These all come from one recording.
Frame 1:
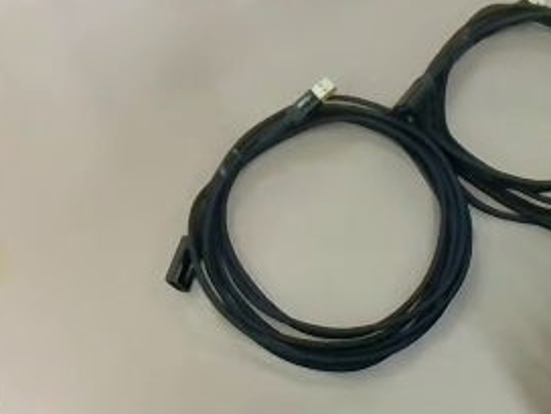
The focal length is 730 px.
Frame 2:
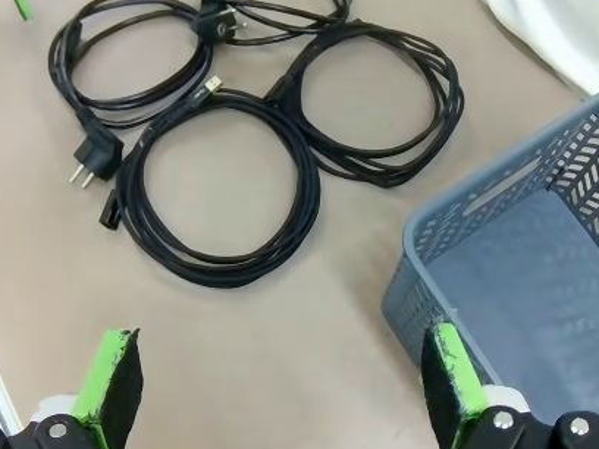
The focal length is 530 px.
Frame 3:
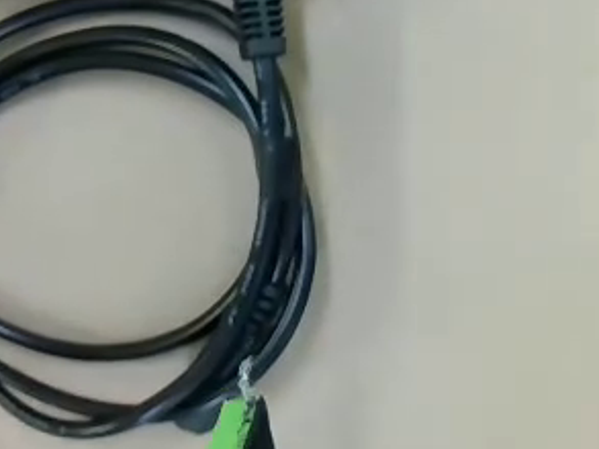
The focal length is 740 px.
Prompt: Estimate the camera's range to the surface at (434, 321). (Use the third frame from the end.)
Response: The surface at (434, 321) sits about 398 millimetres away.

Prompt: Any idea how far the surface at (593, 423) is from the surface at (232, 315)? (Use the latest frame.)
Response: That's roughly 129 millimetres.

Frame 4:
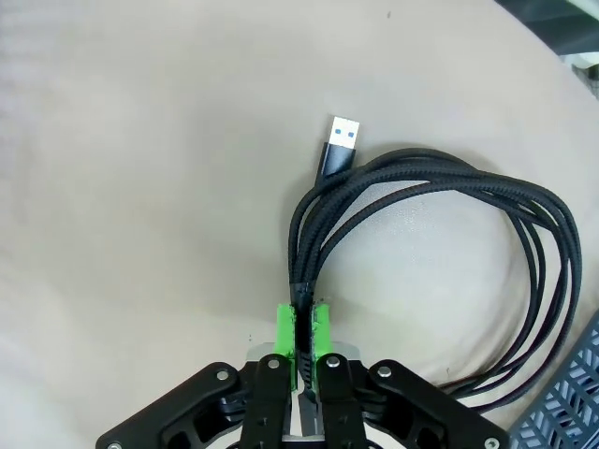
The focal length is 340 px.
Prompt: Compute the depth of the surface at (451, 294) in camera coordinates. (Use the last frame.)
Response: Depth: 173 millimetres.

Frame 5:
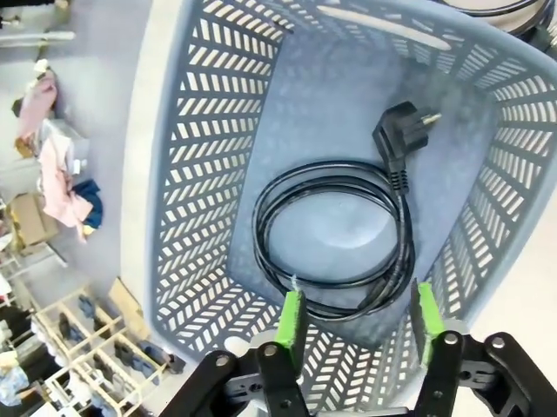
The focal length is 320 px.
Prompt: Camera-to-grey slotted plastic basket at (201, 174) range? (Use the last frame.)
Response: That's 251 millimetres.

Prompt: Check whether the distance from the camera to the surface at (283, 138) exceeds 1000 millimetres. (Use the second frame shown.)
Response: No

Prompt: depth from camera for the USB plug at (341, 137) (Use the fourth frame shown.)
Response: Looks like 143 millimetres.

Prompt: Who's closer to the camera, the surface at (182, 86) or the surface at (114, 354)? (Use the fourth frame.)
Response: The surface at (182, 86) is the nearer one.

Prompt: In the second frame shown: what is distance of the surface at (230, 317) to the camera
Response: The surface at (230, 317) sits about 394 millimetres away.

